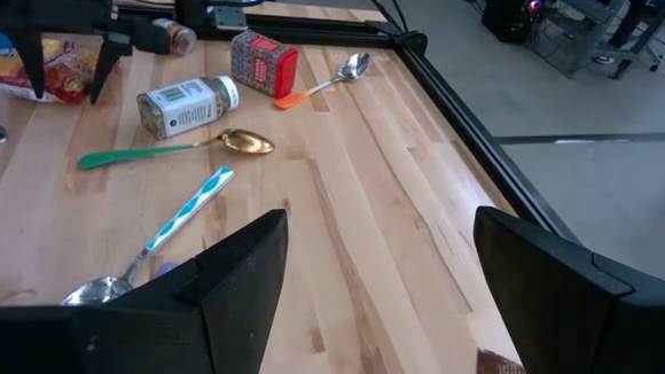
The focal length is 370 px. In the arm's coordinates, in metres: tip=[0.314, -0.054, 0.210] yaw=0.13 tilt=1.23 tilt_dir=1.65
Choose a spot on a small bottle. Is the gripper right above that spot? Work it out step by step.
Small bottle: at (181, 106)
Where the gripper would land: below the image
Gap right in the image ~ -0.184 m
Gap up in the image ~ 0.290 m
Image right, in the arm's axes = (cos(yaw), sin(yaw)) = (cos(0.13), sin(0.13)) = (0.992, 0.130)
Image up, in the arm's axes = (-sin(yaw), cos(yaw)) = (-0.130, 0.992)
Move = gap right * image right + gap up * image up = -0.184 * (0.992, 0.130) + 0.290 * (-0.130, 0.992) = (-0.220, 0.264) m
Goal = tip + move = (0.314, -0.054) + (-0.220, 0.264) = (0.094, 0.210) m
Length of the move = sqrt((-0.220)**2 + 0.264**2) = 0.344 m
Lined up (within 0.02 m)? 0.344 >= 0.02, so no
